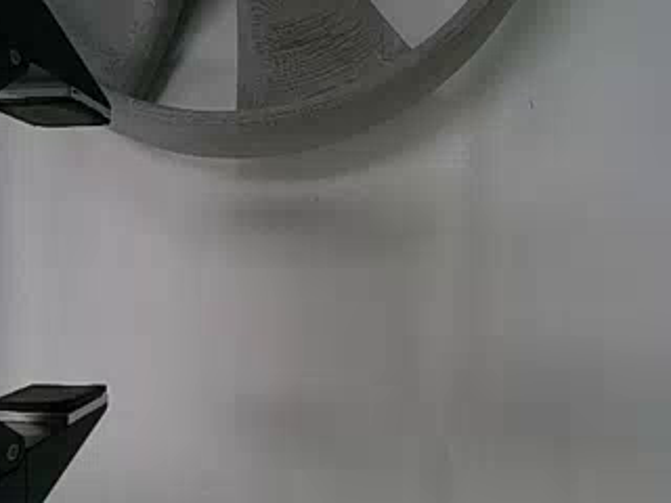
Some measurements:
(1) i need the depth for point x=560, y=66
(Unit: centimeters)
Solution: 23.4 cm.
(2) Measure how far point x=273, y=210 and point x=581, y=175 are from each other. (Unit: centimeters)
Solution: 15.5 cm.
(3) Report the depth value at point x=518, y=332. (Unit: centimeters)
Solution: 22.5 cm.
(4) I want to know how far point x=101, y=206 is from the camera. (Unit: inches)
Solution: 9.5 in.
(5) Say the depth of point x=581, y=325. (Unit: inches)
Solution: 8.8 in.
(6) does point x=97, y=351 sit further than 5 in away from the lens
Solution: Yes.
